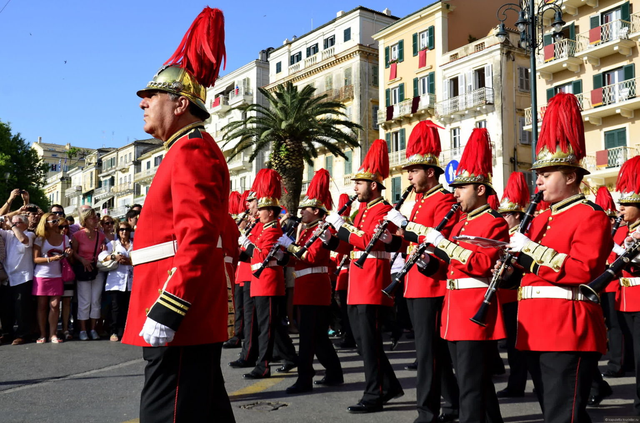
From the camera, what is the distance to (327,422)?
20.3 ft

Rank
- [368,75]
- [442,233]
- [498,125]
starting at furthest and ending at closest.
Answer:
[368,75]
[498,125]
[442,233]

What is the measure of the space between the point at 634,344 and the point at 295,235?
25.1ft

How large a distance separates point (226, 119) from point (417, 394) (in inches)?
2066

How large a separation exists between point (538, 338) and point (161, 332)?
8.48 ft

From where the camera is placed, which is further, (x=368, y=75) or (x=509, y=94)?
(x=368, y=75)

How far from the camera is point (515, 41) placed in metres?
36.0

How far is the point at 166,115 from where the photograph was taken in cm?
393

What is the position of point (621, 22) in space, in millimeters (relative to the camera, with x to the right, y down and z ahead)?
(13360, -8402, 29938)

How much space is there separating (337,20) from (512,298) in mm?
40282

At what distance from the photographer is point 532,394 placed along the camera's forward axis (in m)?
7.59

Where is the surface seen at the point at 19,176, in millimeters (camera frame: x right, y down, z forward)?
(-22863, -2662, 51375)

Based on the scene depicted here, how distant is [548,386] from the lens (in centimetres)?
440

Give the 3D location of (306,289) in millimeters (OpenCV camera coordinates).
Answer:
(-166, 929, 8016)

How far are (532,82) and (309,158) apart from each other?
48.4 ft

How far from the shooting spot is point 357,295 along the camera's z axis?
7.07 meters

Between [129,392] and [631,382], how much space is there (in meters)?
6.00

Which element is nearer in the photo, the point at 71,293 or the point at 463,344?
the point at 463,344

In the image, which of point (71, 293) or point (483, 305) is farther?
point (71, 293)

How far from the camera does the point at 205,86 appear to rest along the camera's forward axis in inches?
164

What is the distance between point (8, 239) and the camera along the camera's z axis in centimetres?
1155

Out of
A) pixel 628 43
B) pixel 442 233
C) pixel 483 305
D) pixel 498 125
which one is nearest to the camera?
pixel 483 305

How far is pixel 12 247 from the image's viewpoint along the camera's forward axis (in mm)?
11469
